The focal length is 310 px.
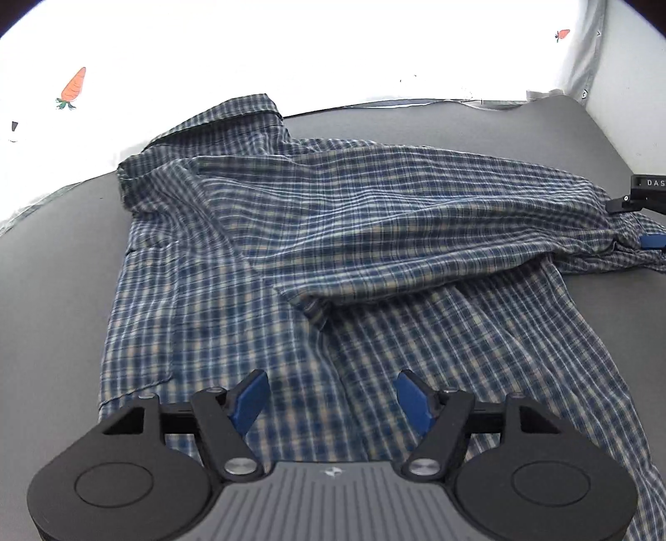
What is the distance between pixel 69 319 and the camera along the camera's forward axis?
0.210m

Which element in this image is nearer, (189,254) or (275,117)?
(189,254)

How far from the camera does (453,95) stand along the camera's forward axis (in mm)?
428

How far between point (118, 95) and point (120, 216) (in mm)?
155

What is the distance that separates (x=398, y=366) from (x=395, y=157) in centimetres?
21.3

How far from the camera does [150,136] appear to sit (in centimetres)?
32.7

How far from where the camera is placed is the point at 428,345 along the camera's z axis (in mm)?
194

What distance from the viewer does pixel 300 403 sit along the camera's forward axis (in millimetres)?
158

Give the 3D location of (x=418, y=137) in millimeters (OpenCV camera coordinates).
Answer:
(115, -213, 360)

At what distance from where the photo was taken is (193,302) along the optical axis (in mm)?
188

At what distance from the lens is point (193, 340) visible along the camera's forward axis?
0.175 meters

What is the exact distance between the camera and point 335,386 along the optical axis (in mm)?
166

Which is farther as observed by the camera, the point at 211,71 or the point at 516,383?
the point at 211,71

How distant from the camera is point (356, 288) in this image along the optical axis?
190mm

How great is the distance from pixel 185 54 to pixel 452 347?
0.389 m

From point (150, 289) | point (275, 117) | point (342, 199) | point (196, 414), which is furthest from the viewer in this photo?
point (275, 117)

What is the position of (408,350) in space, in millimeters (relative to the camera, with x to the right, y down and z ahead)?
(49, 32, 192)

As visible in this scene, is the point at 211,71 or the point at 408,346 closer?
the point at 408,346

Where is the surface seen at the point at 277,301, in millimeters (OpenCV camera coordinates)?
(-33, 1, 187)

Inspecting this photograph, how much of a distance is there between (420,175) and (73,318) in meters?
0.359

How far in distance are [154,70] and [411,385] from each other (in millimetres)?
392

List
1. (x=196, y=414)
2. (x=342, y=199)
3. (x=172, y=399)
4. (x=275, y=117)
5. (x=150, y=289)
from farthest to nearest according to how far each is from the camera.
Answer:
(x=275, y=117) → (x=342, y=199) → (x=150, y=289) → (x=172, y=399) → (x=196, y=414)

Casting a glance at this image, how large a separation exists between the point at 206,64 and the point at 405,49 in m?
0.262
